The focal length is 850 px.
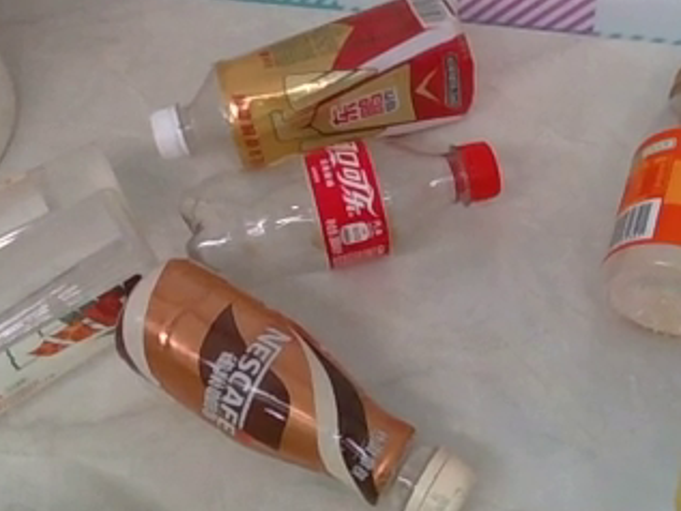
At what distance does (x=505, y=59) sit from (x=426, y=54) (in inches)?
3.86

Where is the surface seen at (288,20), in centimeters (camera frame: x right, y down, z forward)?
(-3.6, -16.6, 58.4)

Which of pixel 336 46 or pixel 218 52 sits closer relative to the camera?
pixel 336 46

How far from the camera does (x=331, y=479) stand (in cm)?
38.7

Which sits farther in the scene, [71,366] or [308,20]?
[308,20]

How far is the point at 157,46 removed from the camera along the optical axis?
0.587 m

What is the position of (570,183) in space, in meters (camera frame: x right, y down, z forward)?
(0.122, -0.040, 0.468)

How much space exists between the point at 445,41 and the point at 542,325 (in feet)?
0.510

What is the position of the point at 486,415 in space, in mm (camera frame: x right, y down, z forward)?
(64, 70, 397)

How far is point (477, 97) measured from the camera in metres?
0.514

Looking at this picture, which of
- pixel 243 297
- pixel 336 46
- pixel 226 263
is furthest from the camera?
pixel 336 46

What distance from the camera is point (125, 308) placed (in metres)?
0.377

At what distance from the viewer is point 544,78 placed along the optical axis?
51.7 centimetres

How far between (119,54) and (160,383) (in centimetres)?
29.8

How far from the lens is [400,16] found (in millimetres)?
468

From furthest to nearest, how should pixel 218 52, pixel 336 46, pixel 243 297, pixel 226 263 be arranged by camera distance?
pixel 218 52
pixel 336 46
pixel 226 263
pixel 243 297

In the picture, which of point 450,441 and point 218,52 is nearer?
point 450,441

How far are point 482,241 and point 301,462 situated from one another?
0.516 ft

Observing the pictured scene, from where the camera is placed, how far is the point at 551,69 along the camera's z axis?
1.712 ft

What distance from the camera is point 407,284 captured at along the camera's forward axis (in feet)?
1.453

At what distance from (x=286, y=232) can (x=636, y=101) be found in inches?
8.89

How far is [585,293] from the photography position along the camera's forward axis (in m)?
0.428

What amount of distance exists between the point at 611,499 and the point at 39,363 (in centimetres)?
25.7
